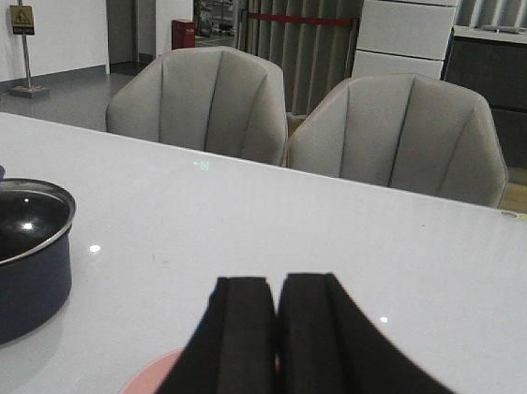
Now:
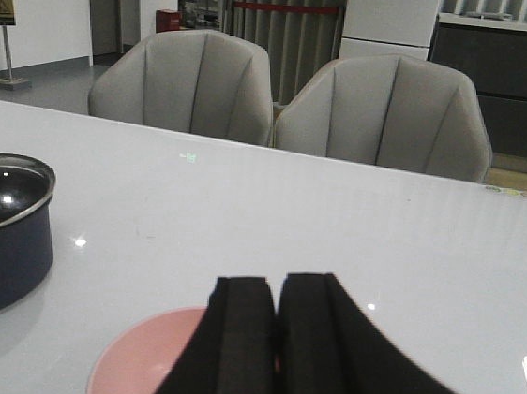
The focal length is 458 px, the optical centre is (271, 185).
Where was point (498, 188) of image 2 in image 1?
[514, 213]
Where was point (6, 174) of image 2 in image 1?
[27, 200]
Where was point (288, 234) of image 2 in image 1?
[302, 260]
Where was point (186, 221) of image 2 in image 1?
[200, 245]
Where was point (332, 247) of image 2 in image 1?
[346, 274]
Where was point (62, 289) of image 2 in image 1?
[80, 316]
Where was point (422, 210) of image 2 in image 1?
[436, 235]
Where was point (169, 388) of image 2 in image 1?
on the gripper
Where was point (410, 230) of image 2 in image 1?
[424, 257]
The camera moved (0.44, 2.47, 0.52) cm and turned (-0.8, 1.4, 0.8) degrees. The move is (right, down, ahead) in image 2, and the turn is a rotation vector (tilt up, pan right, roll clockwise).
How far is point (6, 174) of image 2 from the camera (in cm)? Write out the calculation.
In image 1: (27, 200)
Lens distortion: small
Corrected for the turn = (27, 200) rotated by (0.8, -1.4, -0.8) degrees = (13, 197)
Shift in y = 197 - 174 = 23 px
Pixels from centre = 197 - 185 = 12 px
Depth = (focal length * move down - pixels from centre * move ahead) / shift = (458 * 2.47 - 12 * 0.52) / 23 = (1131.26 - 6.24) / 23 = 1125.02 / 23 = 48.9 cm
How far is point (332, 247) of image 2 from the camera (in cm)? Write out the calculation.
In image 1: (346, 274)
Lens distortion: small
Corrected for the turn = (346, 274) rotated by (0.8, -1.4, -0.8) degrees = (336, 266)
Shift in y = 266 - 247 = 19 px
Pixels from centre = 266 - 185 = 81 px
Depth = (focal length * move down - pixels from centre * move ahead) / shift = (458 * 2.47 - 81 * 0.52) / 19 = (1131.26 - 42.12) / 19 = 1089.14 / 19 = 57.3 cm
